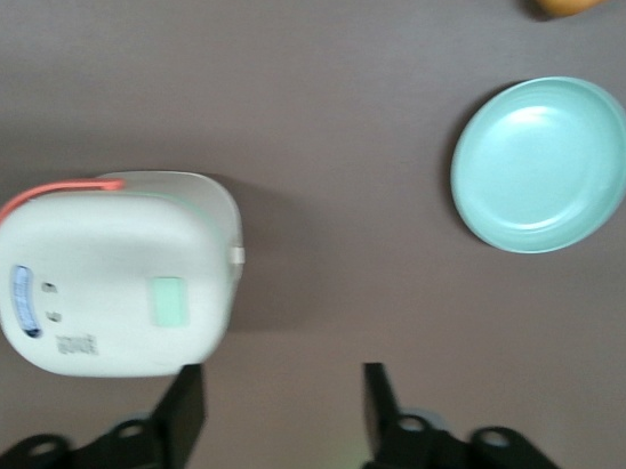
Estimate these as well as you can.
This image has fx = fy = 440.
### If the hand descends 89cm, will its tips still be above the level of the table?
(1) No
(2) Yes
1

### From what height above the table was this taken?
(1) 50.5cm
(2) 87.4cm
1

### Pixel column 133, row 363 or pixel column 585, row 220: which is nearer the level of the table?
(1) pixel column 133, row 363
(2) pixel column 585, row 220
2

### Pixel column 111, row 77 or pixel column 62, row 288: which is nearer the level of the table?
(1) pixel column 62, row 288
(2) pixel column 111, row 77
2

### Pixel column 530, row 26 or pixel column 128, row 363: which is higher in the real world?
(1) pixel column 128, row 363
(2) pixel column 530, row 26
1

